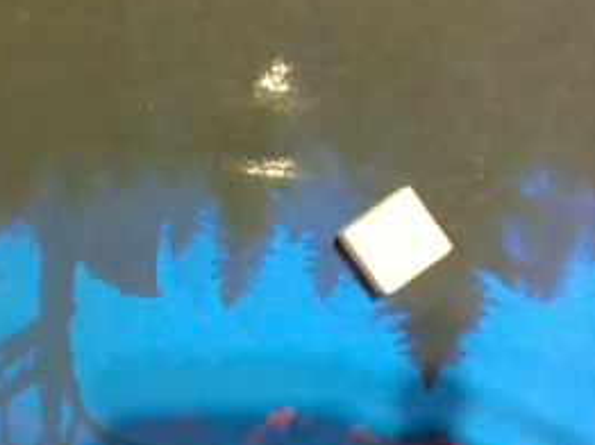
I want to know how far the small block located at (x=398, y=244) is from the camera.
It's roughly 39.0 cm from the lens.
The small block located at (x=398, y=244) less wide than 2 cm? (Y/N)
N
